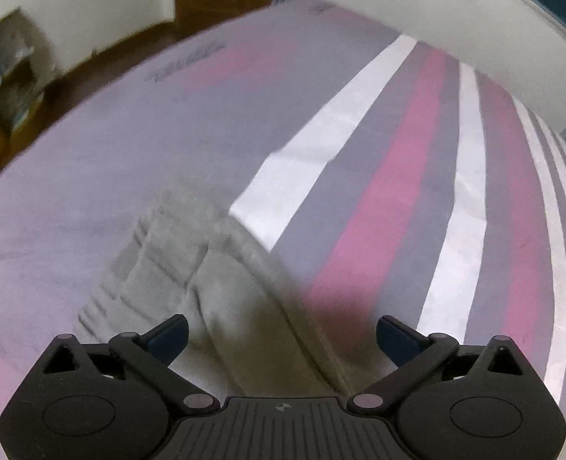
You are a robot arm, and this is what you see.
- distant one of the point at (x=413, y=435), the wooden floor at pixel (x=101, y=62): The wooden floor at pixel (x=101, y=62).
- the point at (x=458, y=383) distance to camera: 58 mm.
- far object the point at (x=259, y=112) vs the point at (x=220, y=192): The point at (x=259, y=112).
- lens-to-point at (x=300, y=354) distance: 192 mm.
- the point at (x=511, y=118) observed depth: 510 mm.
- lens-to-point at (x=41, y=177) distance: 242 mm.
